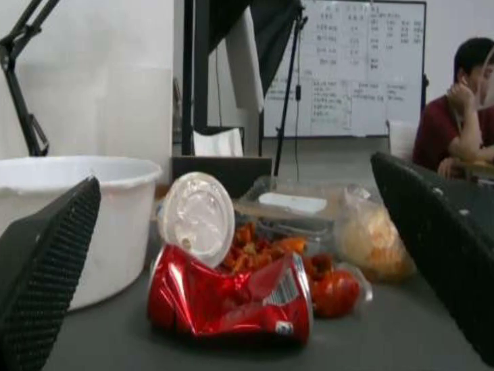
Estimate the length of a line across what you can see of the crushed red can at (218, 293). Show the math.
Real span ~ 12.6 cm
Edges: (148, 288), (311, 300)
Apparent span = sqrt((311 - 148)**2 + (300 - 288)**2) = 163 px
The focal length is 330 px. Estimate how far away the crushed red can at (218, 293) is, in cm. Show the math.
Distance from the camera = focal length * real span / apparent span = 330 * 12.6 / 163 = 25.5 cm
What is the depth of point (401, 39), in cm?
278.9
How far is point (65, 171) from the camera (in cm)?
46.4
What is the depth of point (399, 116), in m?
2.822
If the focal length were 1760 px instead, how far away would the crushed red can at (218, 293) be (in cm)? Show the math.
Distance from the camera = focal length * real span / apparent span = 1760 * 12.6 / 163 = 136.0 cm
